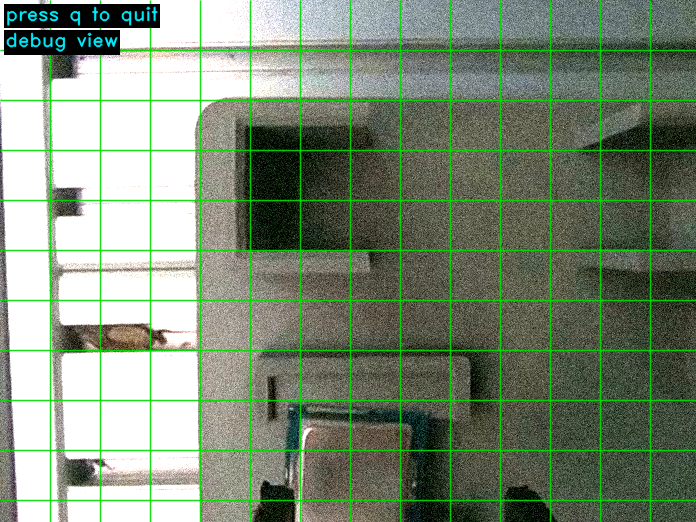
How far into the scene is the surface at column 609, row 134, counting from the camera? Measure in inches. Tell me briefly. Looks like 6.4 inches.
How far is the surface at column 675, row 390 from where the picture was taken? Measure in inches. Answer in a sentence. Its depth is about 7.5 inches.
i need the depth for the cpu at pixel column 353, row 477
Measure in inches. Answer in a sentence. I'd estimate 6.9 inches.
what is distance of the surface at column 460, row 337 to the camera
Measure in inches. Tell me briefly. 7.4 inches from the camera.
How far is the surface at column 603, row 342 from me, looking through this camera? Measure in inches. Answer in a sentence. The surface at column 603, row 342 sits about 7.4 inches away.
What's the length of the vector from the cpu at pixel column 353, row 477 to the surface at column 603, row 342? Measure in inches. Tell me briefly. Roughly 3.2 inches in a straight line.
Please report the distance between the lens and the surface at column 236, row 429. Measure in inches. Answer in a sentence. That's 7.4 inches.
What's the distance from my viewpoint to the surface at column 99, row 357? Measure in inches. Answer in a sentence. That's 7.7 inches.
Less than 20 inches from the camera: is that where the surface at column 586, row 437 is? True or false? true
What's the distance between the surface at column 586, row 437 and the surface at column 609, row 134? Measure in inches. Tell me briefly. Looks like 3.4 inches.
